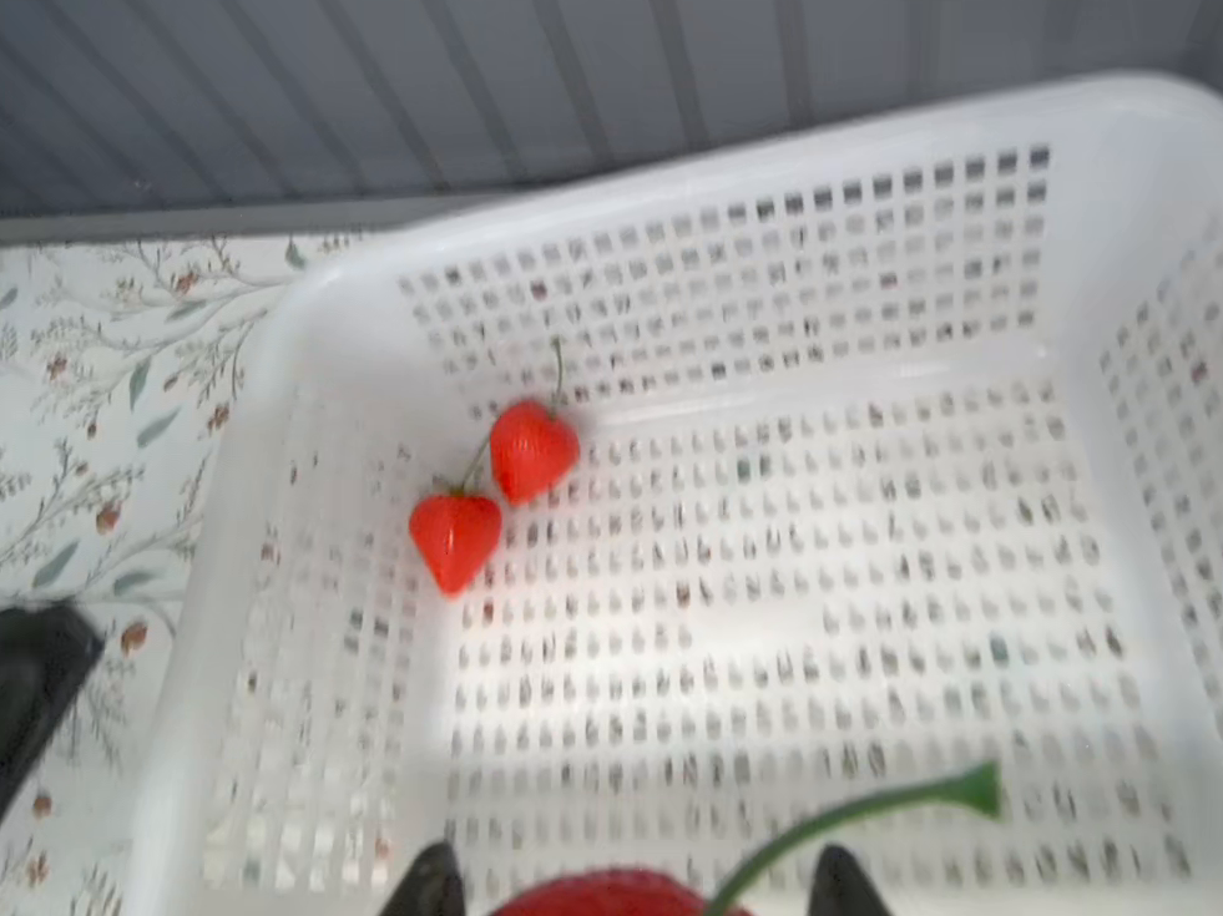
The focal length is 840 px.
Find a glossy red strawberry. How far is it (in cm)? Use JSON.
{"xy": [454, 526], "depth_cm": 34.5}
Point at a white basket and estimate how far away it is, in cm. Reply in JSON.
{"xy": [1011, 484], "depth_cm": 32.6}
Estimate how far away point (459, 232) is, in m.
0.317
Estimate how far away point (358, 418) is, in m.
0.346
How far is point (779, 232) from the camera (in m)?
0.304
